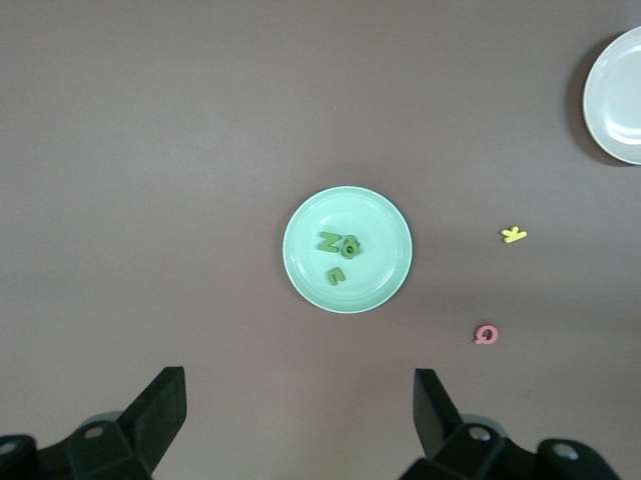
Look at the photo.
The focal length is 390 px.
Operator: Is the green plate more than 0.085 m wide, edge to edge?
(A) No
(B) Yes
Robot: (B) Yes
Operator: Let me know the depth of the green plate.
(A) 0.342 m
(B) 0.614 m
Robot: (B) 0.614 m
